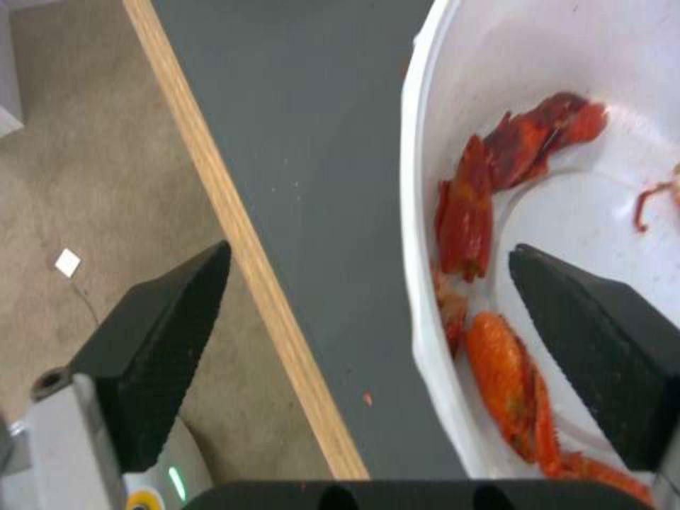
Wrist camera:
Query: From where the camera sits, does pixel 613,242 lie nearer than pixel 590,312? Format: JSON
Result: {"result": false}
Query: How far does pixel 238,241 lie from the point of view of this shot in cm? Format: JSON
Result: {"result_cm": 20.0}
Query: Please compare pixel 591,204 and pixel 587,436 and say which is nearer to the camera. Format: JSON
Result: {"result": "pixel 587,436"}
Query: How far into the scene is pixel 19,33, counting from the camera in cm? Format: JSON
Result: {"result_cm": 118.8}
